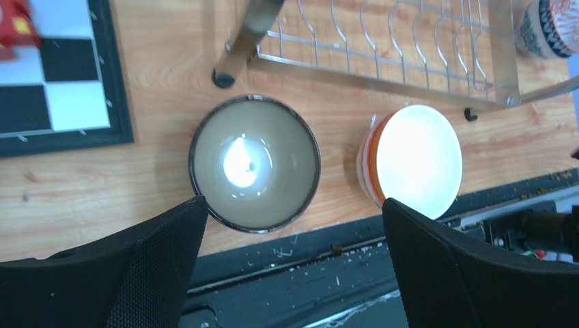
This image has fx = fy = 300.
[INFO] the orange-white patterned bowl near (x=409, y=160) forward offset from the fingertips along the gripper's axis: 6in
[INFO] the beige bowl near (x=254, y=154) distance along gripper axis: 4in
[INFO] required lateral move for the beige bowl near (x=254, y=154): Left
